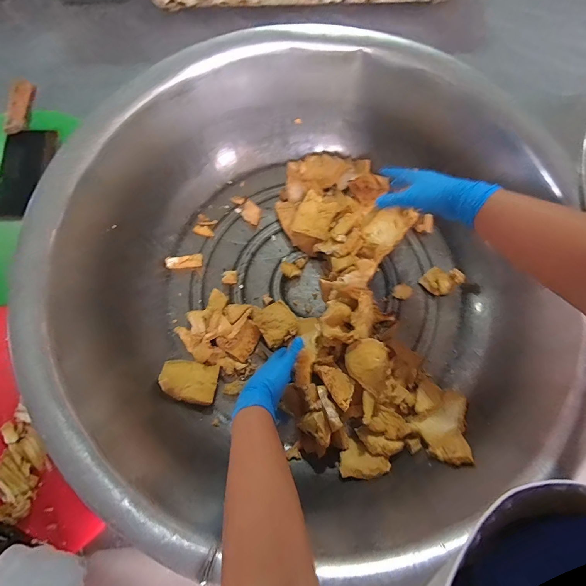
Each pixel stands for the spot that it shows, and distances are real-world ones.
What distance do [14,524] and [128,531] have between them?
290 mm

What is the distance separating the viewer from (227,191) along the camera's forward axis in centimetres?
63.4

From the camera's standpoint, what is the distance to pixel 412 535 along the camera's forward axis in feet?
1.085

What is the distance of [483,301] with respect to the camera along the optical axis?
1.750 ft

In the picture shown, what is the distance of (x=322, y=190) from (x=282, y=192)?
8.1cm

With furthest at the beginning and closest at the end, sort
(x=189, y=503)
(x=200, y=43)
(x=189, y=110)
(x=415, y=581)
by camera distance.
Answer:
(x=200, y=43), (x=189, y=110), (x=189, y=503), (x=415, y=581)

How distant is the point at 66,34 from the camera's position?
1.841m

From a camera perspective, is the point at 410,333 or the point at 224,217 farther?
the point at 224,217

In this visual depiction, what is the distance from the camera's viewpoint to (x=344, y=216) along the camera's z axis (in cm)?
56.6

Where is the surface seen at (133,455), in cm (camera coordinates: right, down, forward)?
(-19.1, 19.5, 37.5)

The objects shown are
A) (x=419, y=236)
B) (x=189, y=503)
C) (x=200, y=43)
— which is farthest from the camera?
(x=200, y=43)

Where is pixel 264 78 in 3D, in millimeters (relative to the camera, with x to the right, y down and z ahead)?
(-48, -368, 547)

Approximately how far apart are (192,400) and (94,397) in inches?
5.37

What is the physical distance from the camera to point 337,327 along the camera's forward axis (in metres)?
0.481

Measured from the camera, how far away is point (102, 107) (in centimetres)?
185.7

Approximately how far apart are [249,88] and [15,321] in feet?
1.605

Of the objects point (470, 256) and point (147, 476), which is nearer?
point (147, 476)

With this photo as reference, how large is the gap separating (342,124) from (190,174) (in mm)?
306

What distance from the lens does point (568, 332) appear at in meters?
0.393

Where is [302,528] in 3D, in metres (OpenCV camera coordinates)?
(0.009, 0.217, 0.279)

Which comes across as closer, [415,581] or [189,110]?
[415,581]

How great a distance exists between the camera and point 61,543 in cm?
46.1

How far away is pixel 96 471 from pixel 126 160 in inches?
16.95
